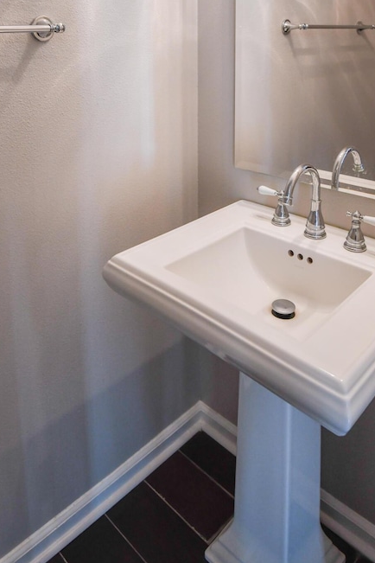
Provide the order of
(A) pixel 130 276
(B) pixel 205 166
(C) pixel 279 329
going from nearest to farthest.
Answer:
(C) pixel 279 329 → (A) pixel 130 276 → (B) pixel 205 166

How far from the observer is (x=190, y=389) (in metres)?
1.93

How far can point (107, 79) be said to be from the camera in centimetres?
130

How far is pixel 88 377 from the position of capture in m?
1.53

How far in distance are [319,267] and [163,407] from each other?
2.71 feet

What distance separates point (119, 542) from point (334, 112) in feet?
4.33

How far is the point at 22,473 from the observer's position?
1.44 meters

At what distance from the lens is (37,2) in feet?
3.62

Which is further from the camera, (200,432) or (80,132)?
(200,432)

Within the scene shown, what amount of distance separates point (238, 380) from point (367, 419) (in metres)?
0.46

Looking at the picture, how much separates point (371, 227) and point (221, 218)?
1.24 feet

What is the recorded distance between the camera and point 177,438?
6.24ft

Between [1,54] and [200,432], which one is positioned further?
[200,432]

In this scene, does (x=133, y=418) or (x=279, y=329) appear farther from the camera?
(x=133, y=418)

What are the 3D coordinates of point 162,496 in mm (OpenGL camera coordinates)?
(-78, -666, -1738)

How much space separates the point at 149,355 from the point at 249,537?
1.86ft

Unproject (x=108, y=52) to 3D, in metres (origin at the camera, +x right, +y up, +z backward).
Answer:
(-0.20, 0.57, -1.28)

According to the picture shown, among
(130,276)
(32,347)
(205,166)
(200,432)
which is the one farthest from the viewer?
(200,432)

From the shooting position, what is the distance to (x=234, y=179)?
62.0 inches

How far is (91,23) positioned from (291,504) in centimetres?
126

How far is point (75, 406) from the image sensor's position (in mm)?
1516

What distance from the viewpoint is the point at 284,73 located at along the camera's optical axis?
138cm

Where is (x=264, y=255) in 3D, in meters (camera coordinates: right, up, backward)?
(0.20, 0.07, -1.37)
